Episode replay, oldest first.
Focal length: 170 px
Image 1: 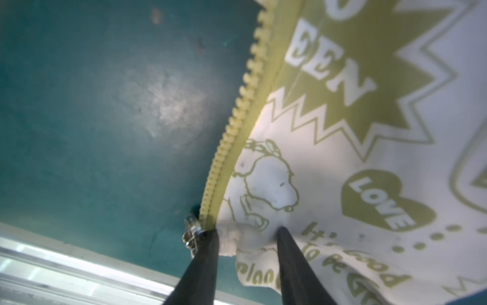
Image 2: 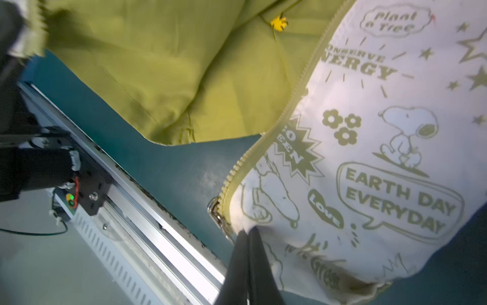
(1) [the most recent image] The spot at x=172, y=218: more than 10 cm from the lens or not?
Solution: Yes.
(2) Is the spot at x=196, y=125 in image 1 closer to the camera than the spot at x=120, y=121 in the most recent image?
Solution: Yes.
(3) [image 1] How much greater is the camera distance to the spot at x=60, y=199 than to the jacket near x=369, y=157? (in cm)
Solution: 2.9 cm.
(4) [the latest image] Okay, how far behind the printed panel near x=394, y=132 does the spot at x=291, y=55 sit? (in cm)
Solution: 7.6 cm.
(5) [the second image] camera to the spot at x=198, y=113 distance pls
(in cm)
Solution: 22.5 cm.
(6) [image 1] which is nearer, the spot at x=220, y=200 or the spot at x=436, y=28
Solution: The spot at x=436, y=28.
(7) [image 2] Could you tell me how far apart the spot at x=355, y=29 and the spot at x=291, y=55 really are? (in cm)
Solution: 6.4 cm.
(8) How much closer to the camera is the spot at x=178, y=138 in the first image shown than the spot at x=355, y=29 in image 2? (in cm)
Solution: 5.2 cm.
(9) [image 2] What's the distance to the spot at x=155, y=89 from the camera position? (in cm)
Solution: 17.9 cm.
